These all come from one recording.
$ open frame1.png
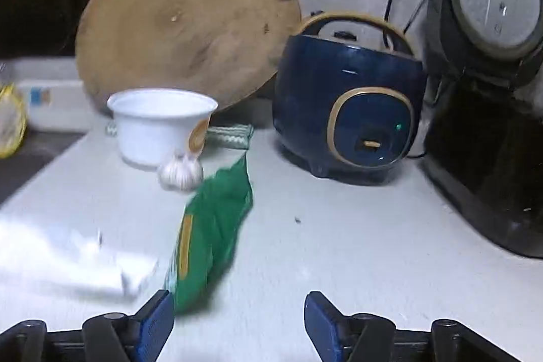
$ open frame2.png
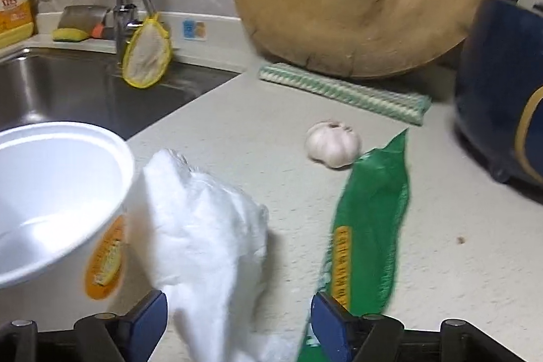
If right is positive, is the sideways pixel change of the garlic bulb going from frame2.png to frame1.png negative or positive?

Negative

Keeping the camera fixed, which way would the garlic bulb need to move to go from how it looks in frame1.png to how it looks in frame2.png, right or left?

Right

